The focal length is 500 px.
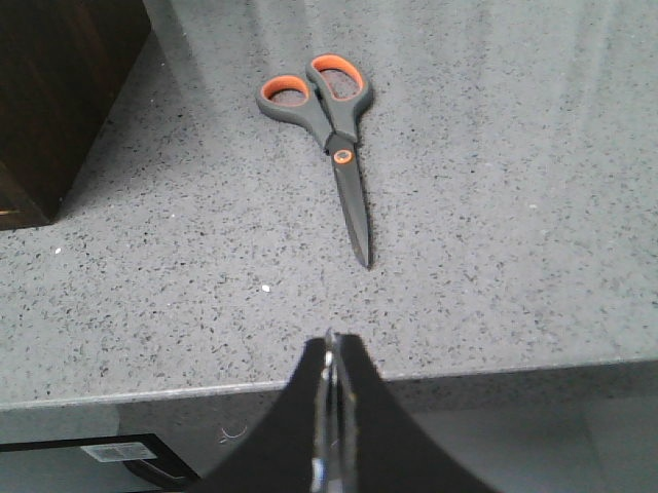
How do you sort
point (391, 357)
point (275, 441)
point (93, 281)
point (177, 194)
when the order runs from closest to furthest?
1. point (275, 441)
2. point (391, 357)
3. point (93, 281)
4. point (177, 194)

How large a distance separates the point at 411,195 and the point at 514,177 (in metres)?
0.058

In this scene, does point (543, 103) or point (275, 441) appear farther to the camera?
point (543, 103)

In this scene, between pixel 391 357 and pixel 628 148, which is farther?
pixel 628 148

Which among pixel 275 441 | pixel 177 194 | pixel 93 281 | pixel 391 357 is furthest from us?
pixel 177 194

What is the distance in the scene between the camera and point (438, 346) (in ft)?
0.724

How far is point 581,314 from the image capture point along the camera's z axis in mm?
221

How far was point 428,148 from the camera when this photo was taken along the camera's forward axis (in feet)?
1.014

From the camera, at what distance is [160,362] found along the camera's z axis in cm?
23.5

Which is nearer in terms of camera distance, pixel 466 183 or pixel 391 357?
pixel 391 357

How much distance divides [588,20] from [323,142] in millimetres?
231

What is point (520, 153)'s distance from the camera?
0.294m

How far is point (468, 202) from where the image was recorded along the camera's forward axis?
0.901 ft

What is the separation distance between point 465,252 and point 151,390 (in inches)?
6.36

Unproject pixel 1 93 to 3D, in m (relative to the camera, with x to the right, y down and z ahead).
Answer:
(-0.179, -0.077, 0.274)

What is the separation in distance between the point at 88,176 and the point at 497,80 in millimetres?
282

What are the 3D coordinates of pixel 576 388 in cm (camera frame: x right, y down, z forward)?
(10.5, 6.6, 22.0)

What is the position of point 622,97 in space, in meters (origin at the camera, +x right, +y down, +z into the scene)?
(0.179, -0.086, 0.315)

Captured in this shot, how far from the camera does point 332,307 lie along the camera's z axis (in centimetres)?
24.2

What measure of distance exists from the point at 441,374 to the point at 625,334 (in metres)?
0.079

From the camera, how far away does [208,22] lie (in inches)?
18.46

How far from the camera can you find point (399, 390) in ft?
0.730

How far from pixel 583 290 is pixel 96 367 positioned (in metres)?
0.228
